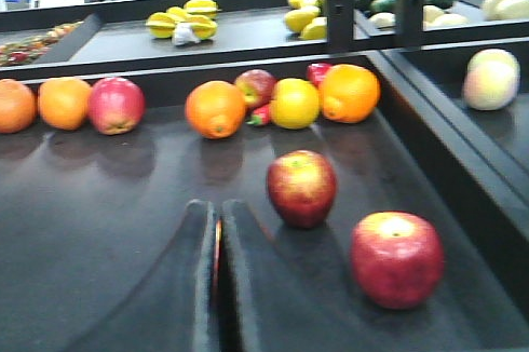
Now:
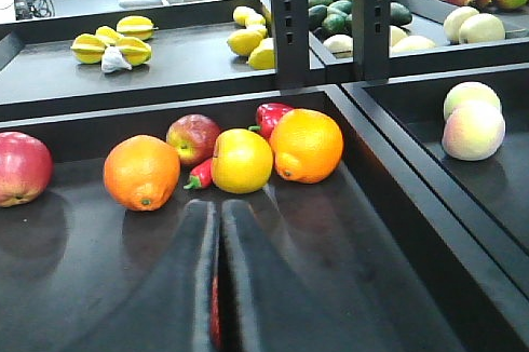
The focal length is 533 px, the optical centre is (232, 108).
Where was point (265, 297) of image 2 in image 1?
on the gripper
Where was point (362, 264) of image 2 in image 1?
[386, 173]
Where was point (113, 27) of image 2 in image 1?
[182, 8]
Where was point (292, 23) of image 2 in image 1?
out of view
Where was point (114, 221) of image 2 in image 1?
[193, 145]
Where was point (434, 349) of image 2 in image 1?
[434, 220]
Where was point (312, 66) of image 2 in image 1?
[357, 37]
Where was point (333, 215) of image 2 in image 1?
[367, 144]
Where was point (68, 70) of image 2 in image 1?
[145, 43]
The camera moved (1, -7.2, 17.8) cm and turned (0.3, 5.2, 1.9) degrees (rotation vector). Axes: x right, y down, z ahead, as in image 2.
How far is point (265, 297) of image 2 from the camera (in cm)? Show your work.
In image 1: it moves with the camera, so can't triangulate
Estimated depth ≈ 7.8 cm
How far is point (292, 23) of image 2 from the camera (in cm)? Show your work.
In image 1: out of view, so can't triangulate
Estimated depth ≈ 80.5 cm
